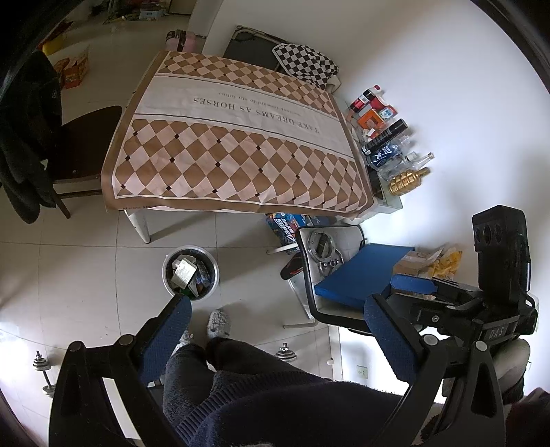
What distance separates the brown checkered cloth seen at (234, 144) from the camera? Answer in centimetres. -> approx. 53.8 cm
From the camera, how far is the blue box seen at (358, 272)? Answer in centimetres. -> approx. 83.3 cm
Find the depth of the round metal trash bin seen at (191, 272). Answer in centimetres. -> approx. 80.3 cm
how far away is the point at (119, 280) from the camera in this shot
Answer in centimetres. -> approx. 85.6 cm
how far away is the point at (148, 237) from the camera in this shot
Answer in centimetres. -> approx. 92.7 cm
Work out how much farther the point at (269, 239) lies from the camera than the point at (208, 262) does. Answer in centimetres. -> approx. 44.1 cm
